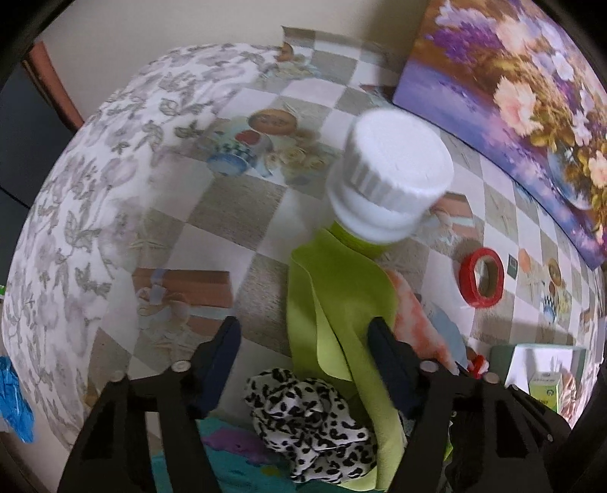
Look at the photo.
<question>depth check: the point at (x=343, y=96) vs the point at (x=109, y=186), which is farther
a) the point at (x=109, y=186)
b) the point at (x=343, y=96)</question>
<answer>b) the point at (x=343, y=96)</answer>
<question>Camera distance of the point at (x=417, y=373)?
a) 2.7 centimeters
b) 7.1 centimeters
c) 4.4 centimeters</question>
<answer>b) 7.1 centimeters</answer>
<question>At what distance from the camera does the point at (x=296, y=178) appear?
a) 152.7 centimeters
b) 76.4 centimeters
c) 38.2 centimeters
d) 19.1 centimeters</question>
<answer>d) 19.1 centimeters</answer>
<question>Distance between the point at (x=109, y=186) and the point at (x=343, y=96) please
a) 63.8 centimeters
b) 29.4 centimeters</question>
<answer>b) 29.4 centimeters</answer>
<question>Distance of the point at (x=330, y=451) relative to the point at (x=417, y=373)?
a) 1.3 centimeters
b) 2.8 centimeters
c) 6.0 centimeters</question>
<answer>c) 6.0 centimeters</answer>
<question>How far off is the point at (x=330, y=451) from whoever took this picture?
a) 14.0 centimeters
b) 8.5 centimeters</question>
<answer>b) 8.5 centimeters</answer>
<question>is the point at (x=210, y=373) behind the point at (x=283, y=275) depth-wise
a) Yes
b) No</question>
<answer>b) No</answer>
<question>How long would a straight line from the point at (x=283, y=275) to the point at (x=296, y=178) be?
a) 4.5 centimeters
b) 1.2 centimeters
c) 8.5 centimeters
d) 2.4 centimeters</question>
<answer>c) 8.5 centimeters</answer>
